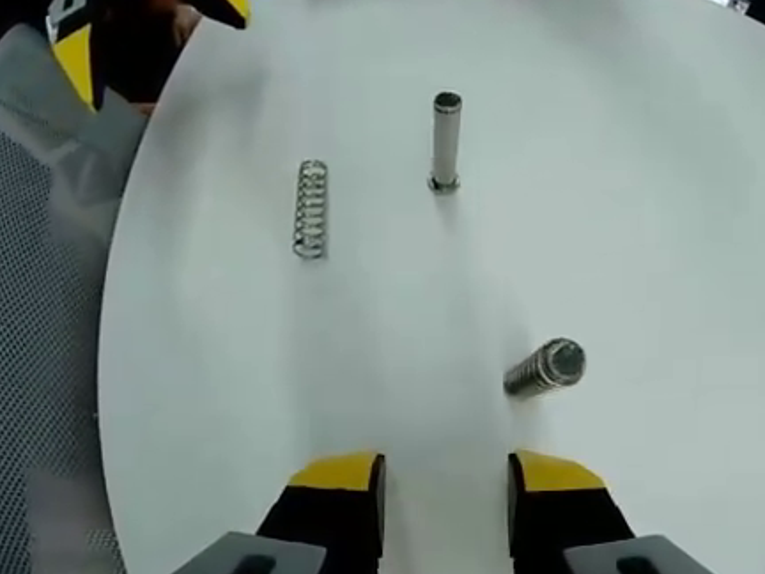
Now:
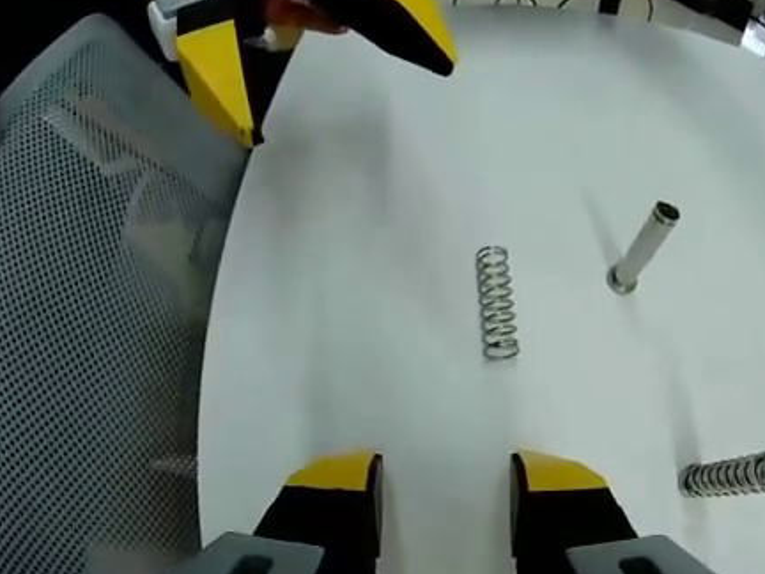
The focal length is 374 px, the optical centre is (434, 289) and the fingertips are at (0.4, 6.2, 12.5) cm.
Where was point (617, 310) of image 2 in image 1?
[437, 211]
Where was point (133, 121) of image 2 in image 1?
[51, 109]
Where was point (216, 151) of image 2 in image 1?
[121, 120]
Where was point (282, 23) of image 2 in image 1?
[169, 4]
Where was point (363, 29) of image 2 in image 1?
[196, 4]
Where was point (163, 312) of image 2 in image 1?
[73, 268]
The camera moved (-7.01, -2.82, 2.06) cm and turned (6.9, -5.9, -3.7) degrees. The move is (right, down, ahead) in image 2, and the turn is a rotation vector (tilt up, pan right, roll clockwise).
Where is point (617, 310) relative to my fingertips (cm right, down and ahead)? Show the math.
Match in image 1: (437, 211)
Lens distortion: too large to triangulate
Estimated depth ~ 17.1 cm
Right of the camera ~ 9.1 cm
Down from the camera ~ 1.1 cm
Offset = (right, down, depth) - fingertips = (9.1, 1.1, 17.1) - (0.4, 6.2, 12.5) = (8.7, -5.1, 4.6) cm
Between the fingers? no
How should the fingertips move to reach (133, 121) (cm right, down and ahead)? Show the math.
Match in image 1: (51, 109)
Lens distortion: too large to triangulate
Estimated depth ~ 16.2 cm
Right of the camera ~ -19.2 cm
Down from the camera ~ -10.7 cm
Offset = (right, down, depth) - fingertips = (-19.2, -10.7, 16.2) - (0.4, 6.2, 12.5) = (-19.6, -16.9, 3.7) cm
Between the fingers? no
